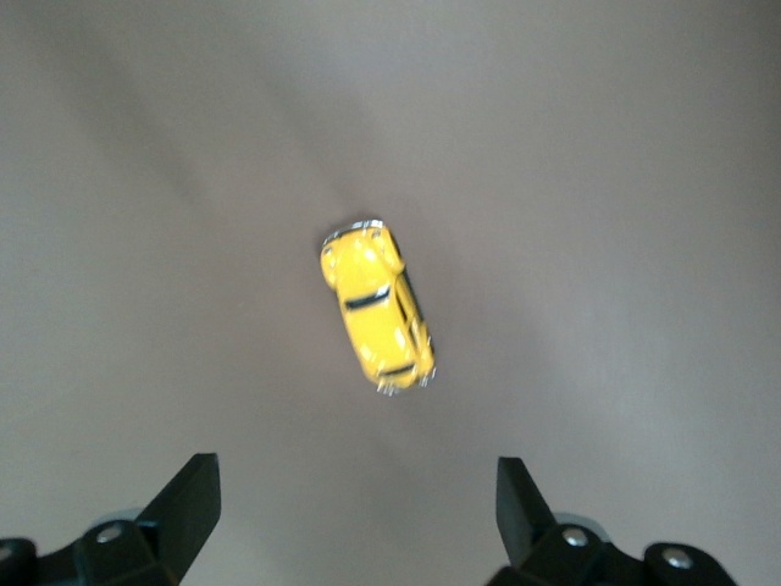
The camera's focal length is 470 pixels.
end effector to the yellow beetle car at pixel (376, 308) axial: 119 millimeters
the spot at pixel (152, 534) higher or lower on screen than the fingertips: lower
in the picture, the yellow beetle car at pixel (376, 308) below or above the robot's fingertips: above
